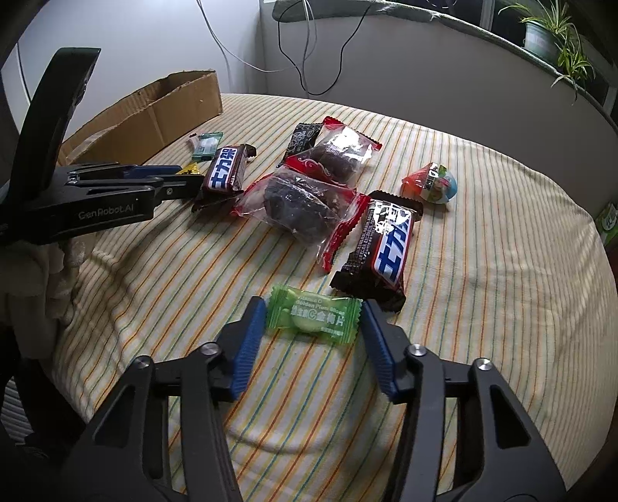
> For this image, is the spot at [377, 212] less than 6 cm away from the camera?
no
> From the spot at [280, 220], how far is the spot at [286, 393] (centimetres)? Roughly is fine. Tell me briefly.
Around 10 cm, point to point.
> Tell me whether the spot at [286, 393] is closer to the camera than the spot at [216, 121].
yes
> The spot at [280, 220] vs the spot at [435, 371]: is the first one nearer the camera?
no
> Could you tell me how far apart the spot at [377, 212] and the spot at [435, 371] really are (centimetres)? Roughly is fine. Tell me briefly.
Close to 10 cm.
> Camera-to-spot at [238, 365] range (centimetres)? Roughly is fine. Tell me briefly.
About 7 cm.
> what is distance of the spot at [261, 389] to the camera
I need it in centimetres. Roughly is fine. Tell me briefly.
Estimated at 10 cm.
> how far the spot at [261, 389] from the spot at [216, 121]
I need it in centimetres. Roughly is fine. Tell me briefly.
Best guess: 29 cm.
